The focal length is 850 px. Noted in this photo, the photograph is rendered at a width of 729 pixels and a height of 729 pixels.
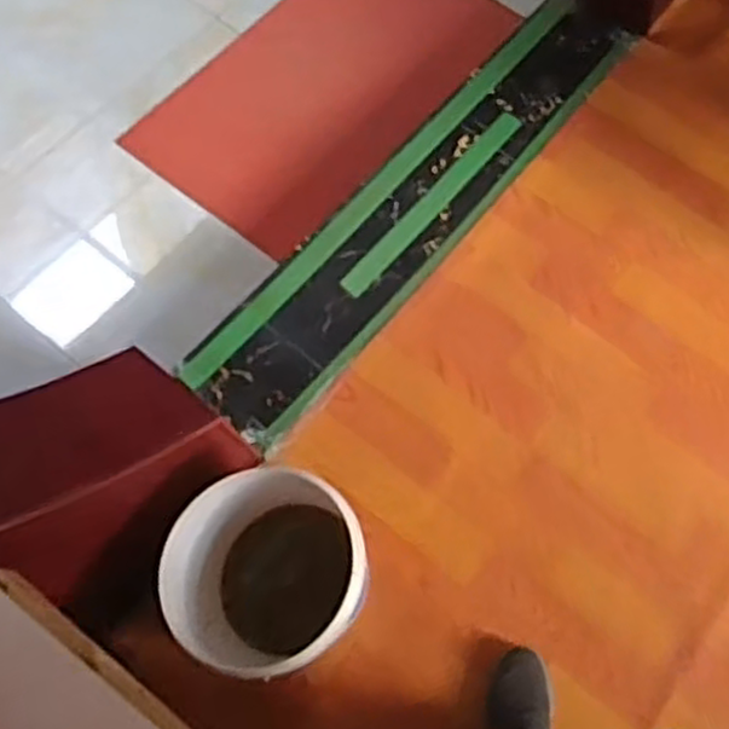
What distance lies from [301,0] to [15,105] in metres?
0.702

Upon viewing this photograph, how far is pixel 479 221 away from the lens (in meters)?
1.692

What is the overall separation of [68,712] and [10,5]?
1.766 metres

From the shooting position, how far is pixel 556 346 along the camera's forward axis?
5.190 ft

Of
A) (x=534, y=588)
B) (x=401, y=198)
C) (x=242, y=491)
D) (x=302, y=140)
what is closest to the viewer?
(x=242, y=491)

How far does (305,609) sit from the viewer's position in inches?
57.25

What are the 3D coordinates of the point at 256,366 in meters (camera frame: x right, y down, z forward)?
(-0.188, -0.002, 1.663)

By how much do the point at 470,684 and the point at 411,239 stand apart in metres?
0.818

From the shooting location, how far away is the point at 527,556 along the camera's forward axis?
148.6 centimetres

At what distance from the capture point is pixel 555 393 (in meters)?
1.547

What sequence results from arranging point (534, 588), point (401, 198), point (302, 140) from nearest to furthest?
point (534, 588)
point (401, 198)
point (302, 140)

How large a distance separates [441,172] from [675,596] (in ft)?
3.054

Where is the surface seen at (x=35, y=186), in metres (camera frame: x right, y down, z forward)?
(-0.731, -0.416, 2.088)

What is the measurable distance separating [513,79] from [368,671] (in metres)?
1.190

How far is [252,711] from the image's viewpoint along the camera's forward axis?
1.490 metres

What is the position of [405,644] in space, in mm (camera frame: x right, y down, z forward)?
(81, 464, 1506)

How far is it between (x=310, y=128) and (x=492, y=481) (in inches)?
35.46

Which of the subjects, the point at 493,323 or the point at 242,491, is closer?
the point at 242,491

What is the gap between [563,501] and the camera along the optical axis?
1.492m

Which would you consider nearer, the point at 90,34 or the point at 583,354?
the point at 583,354

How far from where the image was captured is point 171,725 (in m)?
0.947

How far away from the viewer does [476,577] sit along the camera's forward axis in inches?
59.10

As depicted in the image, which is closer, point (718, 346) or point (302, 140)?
point (718, 346)
